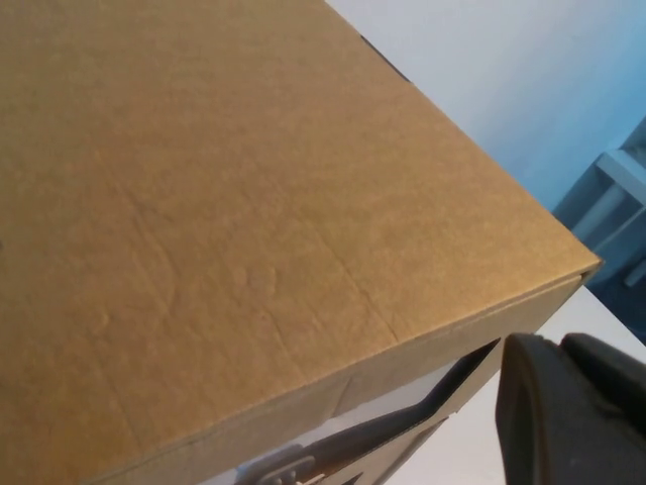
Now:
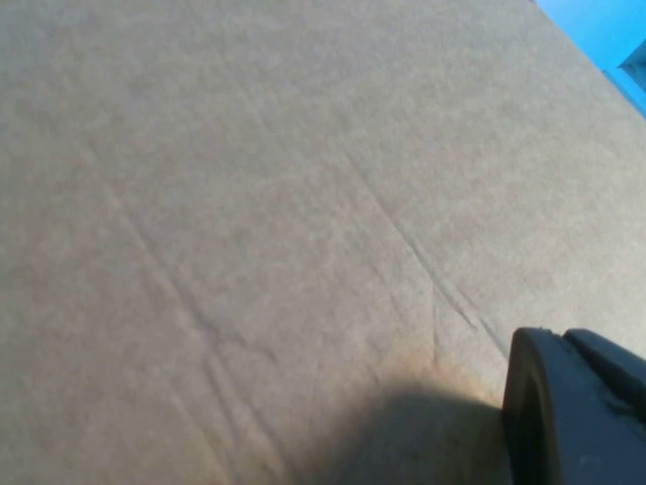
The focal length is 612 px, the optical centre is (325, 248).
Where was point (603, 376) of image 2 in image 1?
on the gripper
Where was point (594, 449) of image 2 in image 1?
on the gripper
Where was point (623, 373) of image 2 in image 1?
on the gripper
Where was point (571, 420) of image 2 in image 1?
on the gripper
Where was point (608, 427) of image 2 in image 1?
on the gripper
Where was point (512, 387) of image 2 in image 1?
on the gripper
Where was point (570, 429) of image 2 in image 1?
on the gripper
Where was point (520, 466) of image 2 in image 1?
on the gripper
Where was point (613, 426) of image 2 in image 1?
on the gripper
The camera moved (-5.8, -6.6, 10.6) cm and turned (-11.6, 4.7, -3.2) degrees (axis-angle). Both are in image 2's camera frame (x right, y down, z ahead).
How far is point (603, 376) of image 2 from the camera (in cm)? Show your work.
Same point in image 1: it moves with the camera, so can't triangulate
Depth by eye: about 9.8 cm
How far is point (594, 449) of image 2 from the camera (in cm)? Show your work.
Same point in image 1: it moves with the camera, so can't triangulate
Depth by eye: about 7.7 cm
